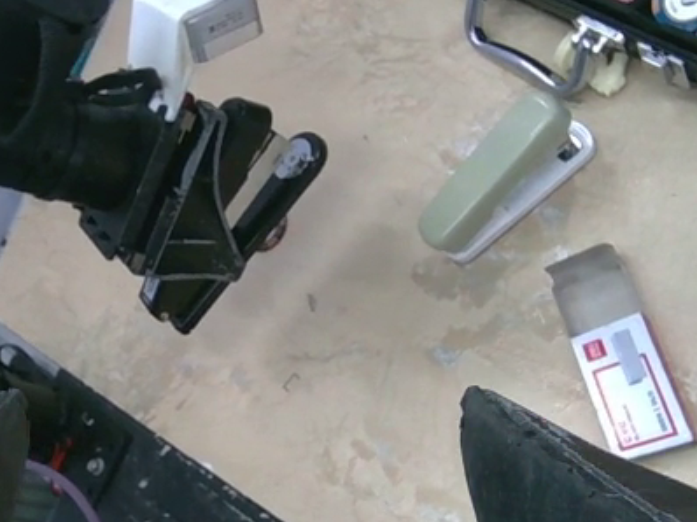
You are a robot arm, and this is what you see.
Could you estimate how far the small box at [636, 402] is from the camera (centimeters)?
About 36.8 centimeters.
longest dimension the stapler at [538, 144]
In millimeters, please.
Looks like 100 millimeters.
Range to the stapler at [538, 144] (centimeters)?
Approximately 40.7 centimeters.
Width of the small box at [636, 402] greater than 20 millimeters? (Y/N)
Y
